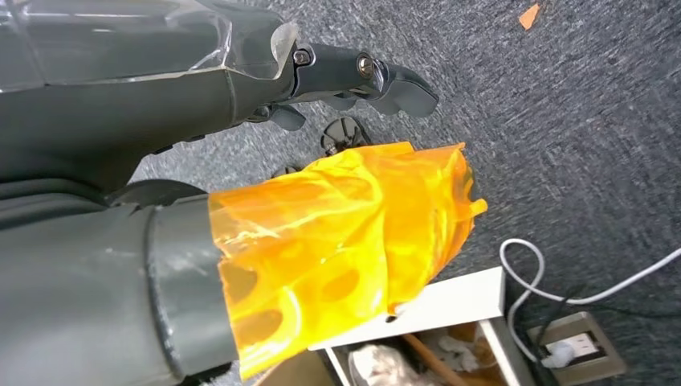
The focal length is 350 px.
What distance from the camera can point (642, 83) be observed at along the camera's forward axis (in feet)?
1.63

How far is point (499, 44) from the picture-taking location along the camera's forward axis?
0.56 metres

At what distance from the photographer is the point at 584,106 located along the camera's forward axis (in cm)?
53.3

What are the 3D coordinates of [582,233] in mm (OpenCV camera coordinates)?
(401, 62, 571)

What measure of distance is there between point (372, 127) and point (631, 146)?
0.42 meters

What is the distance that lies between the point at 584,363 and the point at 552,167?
0.35m

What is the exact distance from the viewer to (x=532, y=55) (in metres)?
0.55

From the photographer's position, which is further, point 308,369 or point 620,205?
point 308,369

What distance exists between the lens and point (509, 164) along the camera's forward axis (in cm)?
59.8

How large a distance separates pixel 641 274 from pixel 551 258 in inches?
4.91

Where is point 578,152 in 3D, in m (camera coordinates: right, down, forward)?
(0.379, -0.070, 0.548)

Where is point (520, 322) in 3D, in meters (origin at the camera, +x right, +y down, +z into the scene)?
(0.333, 0.234, 0.637)

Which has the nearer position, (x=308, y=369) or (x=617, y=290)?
(x=617, y=290)

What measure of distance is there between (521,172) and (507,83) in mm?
151

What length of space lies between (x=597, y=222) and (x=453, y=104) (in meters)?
0.30

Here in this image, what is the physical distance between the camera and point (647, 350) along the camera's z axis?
572 mm

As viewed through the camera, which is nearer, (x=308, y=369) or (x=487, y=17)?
(x=487, y=17)

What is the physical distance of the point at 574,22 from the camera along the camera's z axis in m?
0.51

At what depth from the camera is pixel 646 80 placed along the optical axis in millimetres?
494

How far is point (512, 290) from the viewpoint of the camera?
2.077 feet

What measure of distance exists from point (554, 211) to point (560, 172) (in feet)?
0.22
